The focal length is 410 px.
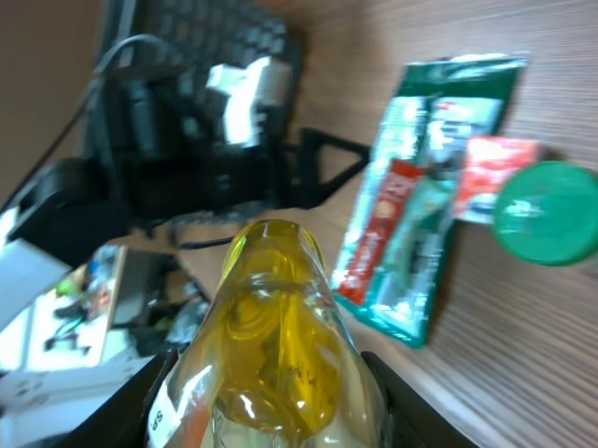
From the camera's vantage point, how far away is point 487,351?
366 millimetres

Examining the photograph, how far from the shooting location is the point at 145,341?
2449 millimetres

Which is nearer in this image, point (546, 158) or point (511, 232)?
point (511, 232)

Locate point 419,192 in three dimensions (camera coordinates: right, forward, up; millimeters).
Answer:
(113, 393, 30)

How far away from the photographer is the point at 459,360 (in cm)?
38.5

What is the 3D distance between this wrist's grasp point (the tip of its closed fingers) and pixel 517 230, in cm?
23.6

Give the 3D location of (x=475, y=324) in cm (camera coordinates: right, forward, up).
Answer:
(15.8, 37.8, -9.1)

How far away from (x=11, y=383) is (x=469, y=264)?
46.2 cm

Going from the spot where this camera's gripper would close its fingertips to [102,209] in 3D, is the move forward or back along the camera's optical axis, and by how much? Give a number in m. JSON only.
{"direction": "forward", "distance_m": 0.195}

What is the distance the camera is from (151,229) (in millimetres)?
324

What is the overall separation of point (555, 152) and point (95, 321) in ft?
7.440

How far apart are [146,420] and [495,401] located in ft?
1.201

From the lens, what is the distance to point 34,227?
10.77 inches

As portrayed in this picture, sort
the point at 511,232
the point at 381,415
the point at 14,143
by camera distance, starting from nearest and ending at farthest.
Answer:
the point at 381,415
the point at 511,232
the point at 14,143

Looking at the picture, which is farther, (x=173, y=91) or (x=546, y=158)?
(x=546, y=158)

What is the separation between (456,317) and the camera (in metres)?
0.392

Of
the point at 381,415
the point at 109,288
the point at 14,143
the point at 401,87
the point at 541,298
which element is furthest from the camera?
the point at 109,288

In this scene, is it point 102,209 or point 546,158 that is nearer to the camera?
point 102,209

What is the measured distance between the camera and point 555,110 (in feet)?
1.138

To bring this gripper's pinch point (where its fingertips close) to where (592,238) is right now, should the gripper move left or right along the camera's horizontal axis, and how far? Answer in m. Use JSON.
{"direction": "right", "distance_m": 0.175}

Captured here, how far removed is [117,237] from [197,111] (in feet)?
0.384

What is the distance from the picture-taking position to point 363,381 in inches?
3.07

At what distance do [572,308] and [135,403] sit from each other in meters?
0.346

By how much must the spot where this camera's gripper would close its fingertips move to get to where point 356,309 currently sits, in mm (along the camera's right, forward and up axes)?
(74, 380, -64)

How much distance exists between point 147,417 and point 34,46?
0.854 meters

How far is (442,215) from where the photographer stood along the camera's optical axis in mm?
398

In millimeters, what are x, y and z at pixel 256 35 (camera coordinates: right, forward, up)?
(-66, 605, 286)
